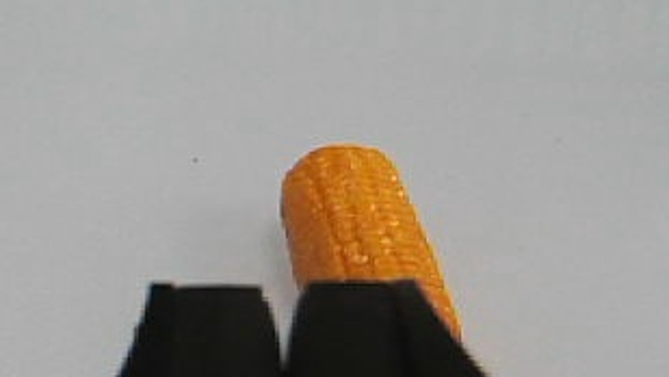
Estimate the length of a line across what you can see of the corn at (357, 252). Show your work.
True size ~ 4.6 cm
Edges: (295, 274), (424, 230)
Size in the image = sqrt((424 - 295)**2 + (274 - 230)**2) = 136 px
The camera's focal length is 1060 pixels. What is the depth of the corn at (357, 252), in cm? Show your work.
Depth = focal length * true size / size in the image = 1060 * 4.6 / 136 = 35.9 cm
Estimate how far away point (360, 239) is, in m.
0.35
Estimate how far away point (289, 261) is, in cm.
40.2
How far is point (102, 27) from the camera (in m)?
0.57
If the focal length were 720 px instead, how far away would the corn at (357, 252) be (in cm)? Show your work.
Depth = focal length * true size / size in the image = 720 * 4.6 / 136 = 24.4 cm
